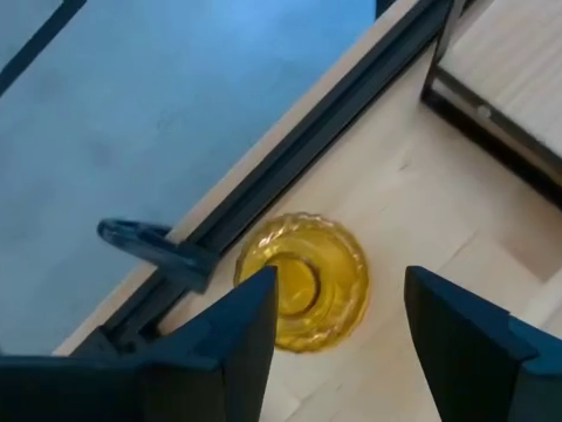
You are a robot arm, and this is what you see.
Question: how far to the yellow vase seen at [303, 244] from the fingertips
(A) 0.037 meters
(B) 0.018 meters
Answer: A

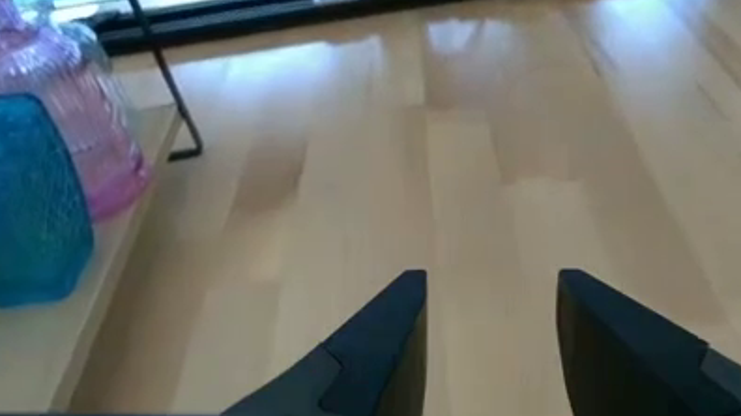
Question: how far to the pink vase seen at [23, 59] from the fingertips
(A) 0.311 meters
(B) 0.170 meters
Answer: A

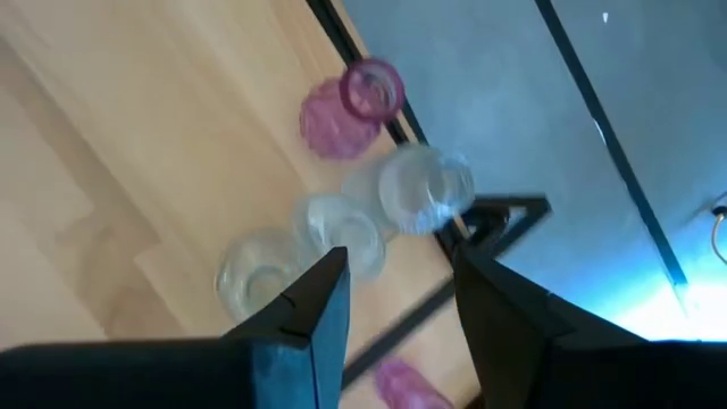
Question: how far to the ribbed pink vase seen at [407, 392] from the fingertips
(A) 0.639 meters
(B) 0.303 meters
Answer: B

